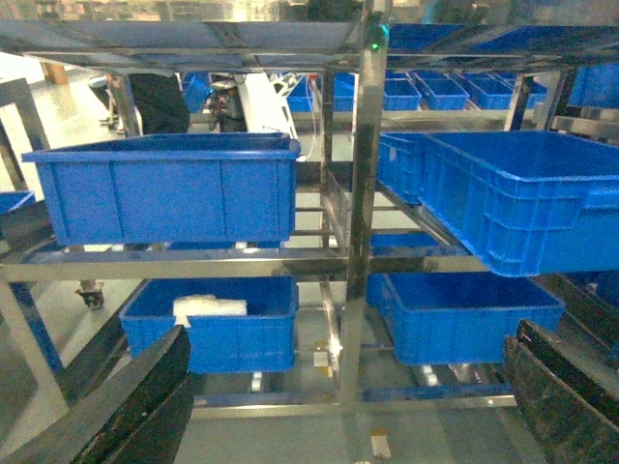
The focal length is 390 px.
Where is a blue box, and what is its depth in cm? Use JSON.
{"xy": [196, 188], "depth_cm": 70.3}
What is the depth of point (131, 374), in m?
0.08
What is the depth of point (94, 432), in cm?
6.4
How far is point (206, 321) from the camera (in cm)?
93.5
